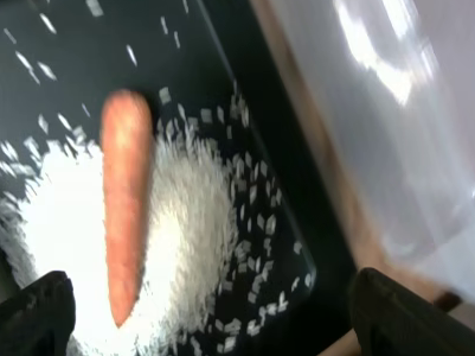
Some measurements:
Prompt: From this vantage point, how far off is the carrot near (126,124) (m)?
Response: The carrot near (126,124) sits about 0.203 meters away.

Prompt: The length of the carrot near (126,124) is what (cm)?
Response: Best guess, 12.8 centimeters.

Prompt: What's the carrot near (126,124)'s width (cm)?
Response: Just about 2.2 centimeters.

